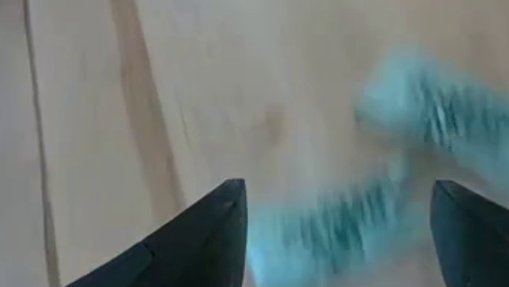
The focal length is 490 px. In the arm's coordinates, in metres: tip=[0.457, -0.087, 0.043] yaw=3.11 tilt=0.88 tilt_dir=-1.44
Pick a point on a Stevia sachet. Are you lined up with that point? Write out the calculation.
Stevia sachet: at (332, 235)
Spot straight below the gripper: (349, 224)
Error right in the image ~ -0.005 m
Error up in the image ~ -0.003 m
Image right, in the arm's axes = (cos(yaw), sin(yaw)) = (cos(3.11), sin(3.11)) = (-1.000, 0.032)
Image up, in the arm's axes = (-sin(yaw), cos(yaw)) = (-0.032, -1.000)
Move = error right * image right + error up * image up = -0.005 * (-1.000, 0.032) + (-0.003) * (-0.032, -1.000) = (0.005, 0.003) m
Goal = tip + move = (0.457, -0.087) + (0.005, 0.003) = (0.462, -0.084) m
Distance to move = sqrt(0.005**2 + 0.003**2) = 0.006 m
Lined up (within 0.02 m)? 0.006 < 0.02, so yes
